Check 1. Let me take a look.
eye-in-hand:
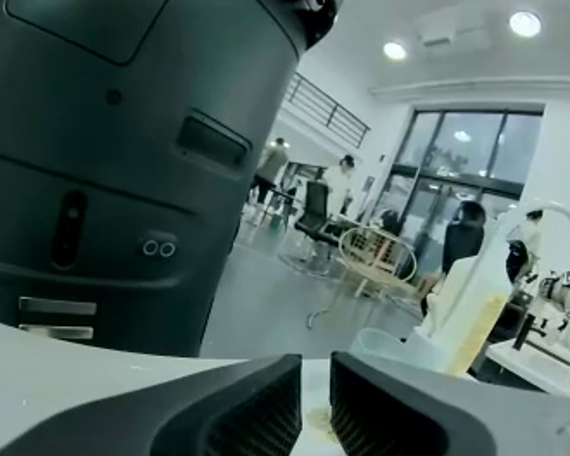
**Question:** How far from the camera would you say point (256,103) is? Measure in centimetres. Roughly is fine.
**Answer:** 38 centimeters

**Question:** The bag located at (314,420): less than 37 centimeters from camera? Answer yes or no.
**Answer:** Yes

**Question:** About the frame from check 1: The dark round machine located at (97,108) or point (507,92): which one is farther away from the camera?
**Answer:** Point (507,92)

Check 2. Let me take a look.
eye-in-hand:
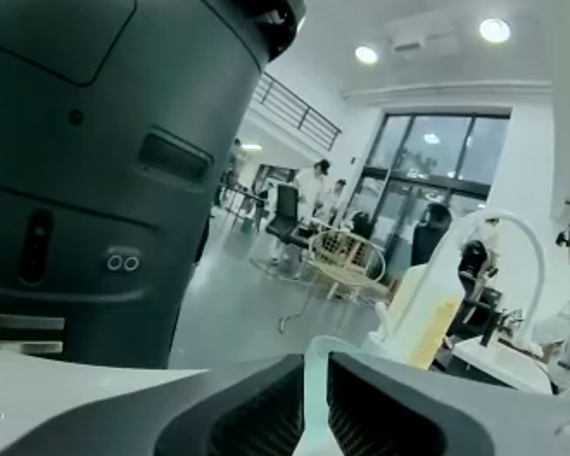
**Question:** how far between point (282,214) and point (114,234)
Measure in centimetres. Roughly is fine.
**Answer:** 262 centimeters

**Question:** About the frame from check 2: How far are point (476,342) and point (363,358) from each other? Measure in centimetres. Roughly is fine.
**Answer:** 125 centimeters

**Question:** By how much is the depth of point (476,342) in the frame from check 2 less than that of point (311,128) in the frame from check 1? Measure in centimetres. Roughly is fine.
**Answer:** 500 centimeters

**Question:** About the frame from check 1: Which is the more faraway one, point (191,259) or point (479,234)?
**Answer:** Point (479,234)

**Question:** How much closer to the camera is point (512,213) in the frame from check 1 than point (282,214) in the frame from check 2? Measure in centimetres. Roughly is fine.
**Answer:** 267 centimeters

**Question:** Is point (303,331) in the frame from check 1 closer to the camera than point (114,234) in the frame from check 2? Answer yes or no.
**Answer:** No

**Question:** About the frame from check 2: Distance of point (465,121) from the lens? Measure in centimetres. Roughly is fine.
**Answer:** 453 centimeters

